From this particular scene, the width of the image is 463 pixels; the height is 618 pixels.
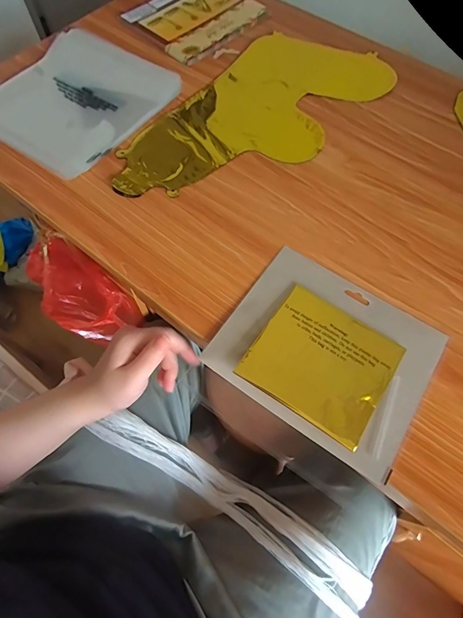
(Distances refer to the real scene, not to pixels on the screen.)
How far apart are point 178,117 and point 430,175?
338mm

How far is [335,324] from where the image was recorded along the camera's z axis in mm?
349

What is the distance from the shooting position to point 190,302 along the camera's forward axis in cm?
36.5

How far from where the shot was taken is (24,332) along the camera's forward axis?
1.164m

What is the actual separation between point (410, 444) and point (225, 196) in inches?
12.76

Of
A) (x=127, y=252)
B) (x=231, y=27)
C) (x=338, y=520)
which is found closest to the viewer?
(x=127, y=252)

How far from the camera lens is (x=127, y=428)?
1.633 ft

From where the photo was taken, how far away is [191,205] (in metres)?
0.415

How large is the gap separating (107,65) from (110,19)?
16.8cm

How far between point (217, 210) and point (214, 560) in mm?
450

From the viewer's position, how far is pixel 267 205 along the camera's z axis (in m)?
0.418

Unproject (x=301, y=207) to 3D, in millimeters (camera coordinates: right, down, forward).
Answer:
(84, -122, 421)

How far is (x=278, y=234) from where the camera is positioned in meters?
0.401

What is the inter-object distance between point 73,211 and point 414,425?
427 mm

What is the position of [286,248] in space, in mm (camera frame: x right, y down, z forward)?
(62, -68, 394)

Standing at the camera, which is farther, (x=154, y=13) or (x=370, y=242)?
(x=154, y=13)

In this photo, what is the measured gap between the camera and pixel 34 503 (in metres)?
0.443

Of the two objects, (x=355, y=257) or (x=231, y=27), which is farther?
(x=231, y=27)

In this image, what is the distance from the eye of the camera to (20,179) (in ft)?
1.405

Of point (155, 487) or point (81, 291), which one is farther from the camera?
point (81, 291)

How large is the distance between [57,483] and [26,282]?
0.919 metres

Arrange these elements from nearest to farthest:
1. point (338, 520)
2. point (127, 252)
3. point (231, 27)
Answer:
point (127, 252), point (338, 520), point (231, 27)

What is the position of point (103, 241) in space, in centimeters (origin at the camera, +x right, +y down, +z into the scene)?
(-14.4, -7.6, 39.6)
